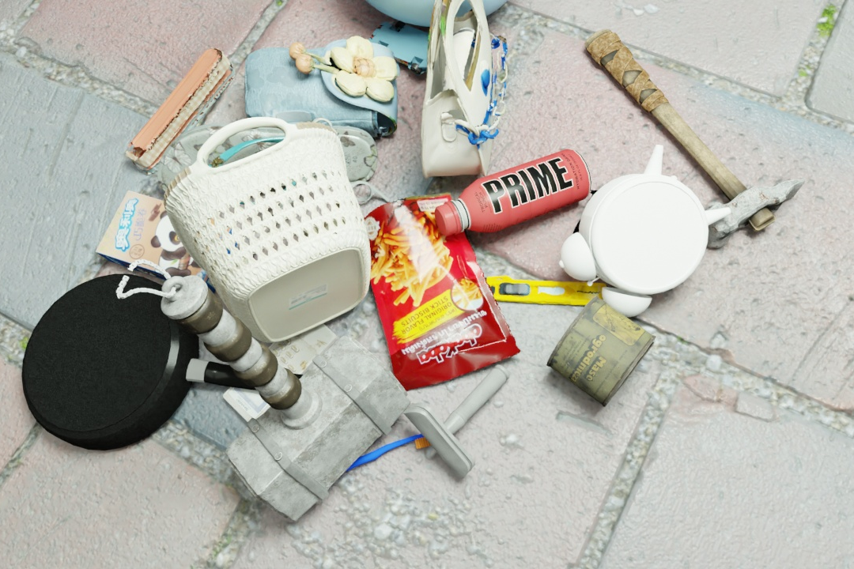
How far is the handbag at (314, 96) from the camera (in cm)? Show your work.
Edge pixels: (245, 78), (397, 105)
True span: about 18.6 cm
Apparent span = sqrt((397 - 245)^2 + (105 - 78)^2) = 154 px
Focal length: about 730 px
Distance = focal length * true span / apparent span = 730 * 18.6 / 154 = 88.2 cm
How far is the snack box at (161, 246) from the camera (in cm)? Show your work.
Edge pixels: (96, 250), (213, 285)
True span: about 14.7 cm
Apparent span = sqrt((213 - 96)^2 + (285 - 250)^2) = 122 px
Distance = focal length * true span / apparent span = 730 * 14.7 / 122 = 88.0 cm
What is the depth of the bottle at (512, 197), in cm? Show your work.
Edge pixels: (435, 222), (588, 171)
True span: about 18.0 cm
Apparent span = sqrt((588 - 435)^2 + (222 - 171)^2) = 161 px
Distance = focal length * true span / apparent span = 730 * 18.0 / 161 = 81.6 cm
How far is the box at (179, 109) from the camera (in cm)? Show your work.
Edge pixels: (225, 56), (136, 165)
True span: about 18.0 cm
Apparent span = sqrt((225 - 136)^2 + (165 - 56)^2) = 141 px
Distance = focal length * true span / apparent span = 730 * 18.0 / 141 = 93.2 cm
